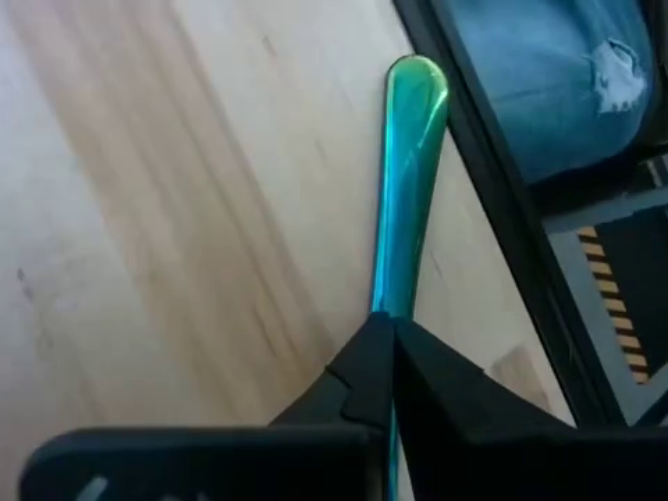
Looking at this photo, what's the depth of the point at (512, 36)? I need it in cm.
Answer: 40.7
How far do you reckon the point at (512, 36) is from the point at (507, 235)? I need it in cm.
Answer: 32.9
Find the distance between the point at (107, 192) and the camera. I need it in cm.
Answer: 10.9
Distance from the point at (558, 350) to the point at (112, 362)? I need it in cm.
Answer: 14.6
